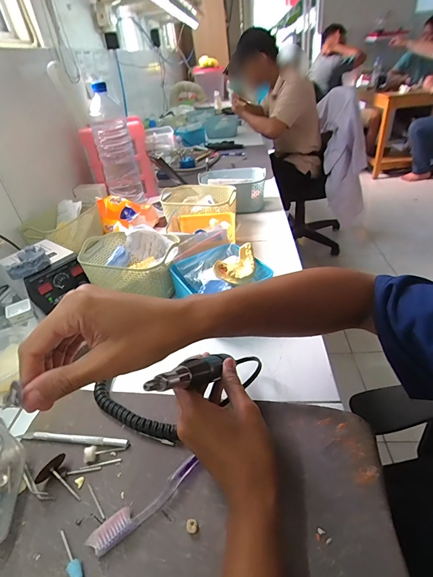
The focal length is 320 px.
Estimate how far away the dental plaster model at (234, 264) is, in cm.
50.8
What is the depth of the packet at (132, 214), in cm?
78.6
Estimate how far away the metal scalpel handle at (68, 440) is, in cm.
35.8
